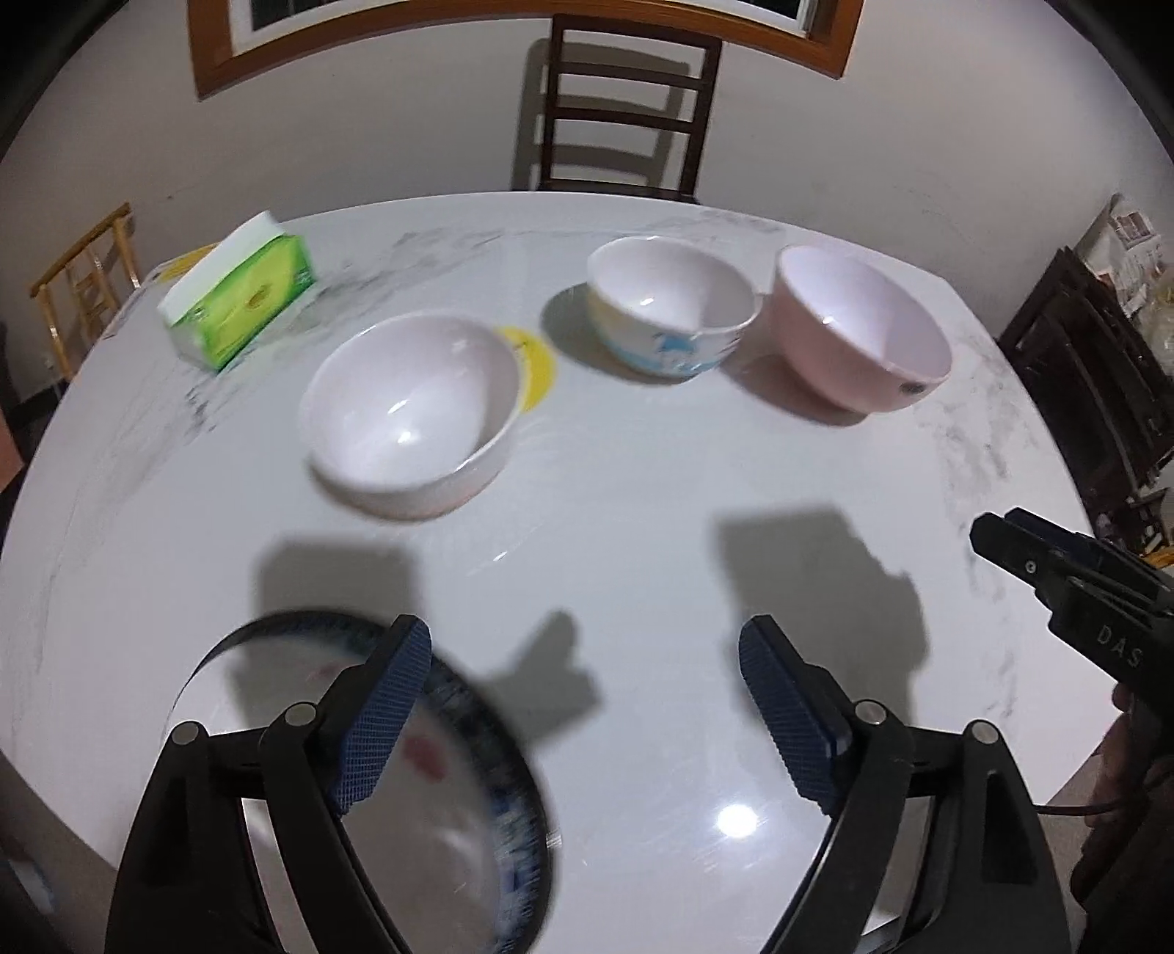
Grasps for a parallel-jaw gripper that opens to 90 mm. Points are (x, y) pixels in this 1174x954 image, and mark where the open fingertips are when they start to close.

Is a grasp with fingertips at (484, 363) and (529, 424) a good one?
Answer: No

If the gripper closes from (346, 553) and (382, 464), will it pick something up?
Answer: Yes

